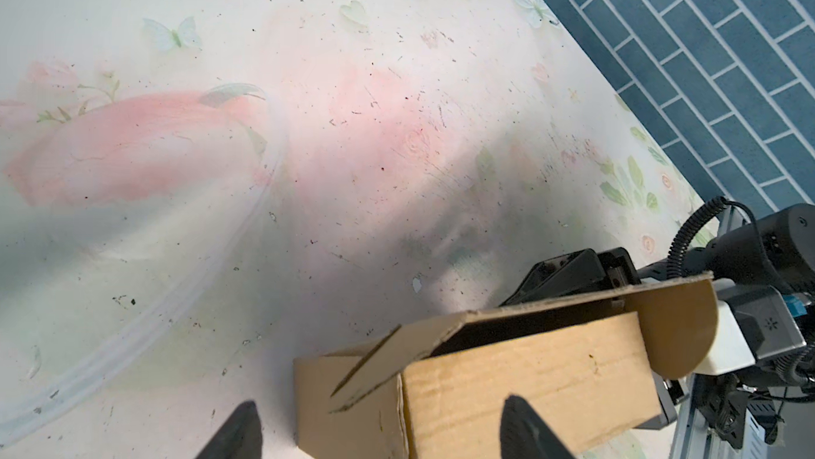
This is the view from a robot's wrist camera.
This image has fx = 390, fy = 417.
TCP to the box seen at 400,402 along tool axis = 0.036m
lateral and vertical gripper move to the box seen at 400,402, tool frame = right by 0.009m, down by 0.045m
